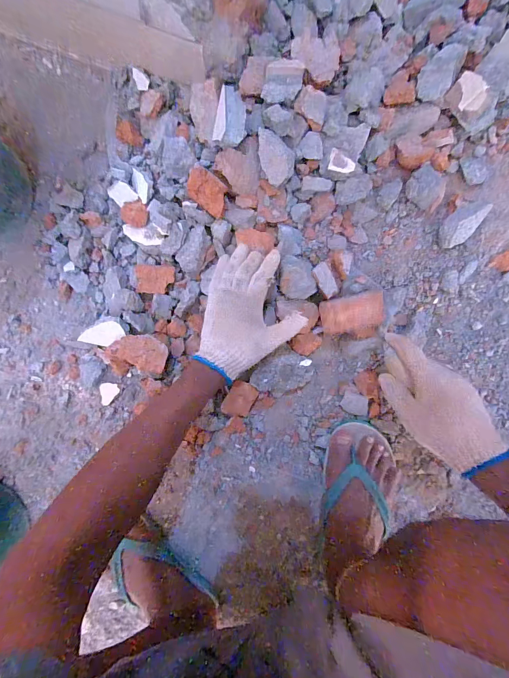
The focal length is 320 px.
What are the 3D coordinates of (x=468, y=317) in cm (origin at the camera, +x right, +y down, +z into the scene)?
(34.3, -3.5, 51.9)

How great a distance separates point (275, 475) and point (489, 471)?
29.5cm

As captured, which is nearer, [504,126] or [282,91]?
[282,91]

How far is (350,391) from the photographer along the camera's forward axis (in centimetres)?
51.8

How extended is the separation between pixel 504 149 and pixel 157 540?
0.801 meters

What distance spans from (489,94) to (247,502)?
0.678 metres

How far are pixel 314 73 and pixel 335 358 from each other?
1.306ft

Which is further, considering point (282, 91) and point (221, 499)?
point (221, 499)

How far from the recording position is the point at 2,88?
50.8cm

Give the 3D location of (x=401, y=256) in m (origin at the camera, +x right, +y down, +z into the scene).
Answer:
(0.230, -0.128, 0.505)

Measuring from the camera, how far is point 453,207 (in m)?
0.481

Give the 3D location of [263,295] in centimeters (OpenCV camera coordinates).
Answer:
(1.2, -5.9, 43.4)

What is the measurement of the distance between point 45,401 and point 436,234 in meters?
0.678

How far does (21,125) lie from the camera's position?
511 millimetres

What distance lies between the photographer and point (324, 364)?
20.42 inches

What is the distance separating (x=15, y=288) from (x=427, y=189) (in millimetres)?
654

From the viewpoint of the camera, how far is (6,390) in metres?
0.536

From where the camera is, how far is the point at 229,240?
49.5 cm

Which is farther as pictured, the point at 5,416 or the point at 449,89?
the point at 5,416

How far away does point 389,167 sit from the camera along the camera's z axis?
477 mm

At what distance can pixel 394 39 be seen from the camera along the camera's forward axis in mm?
456
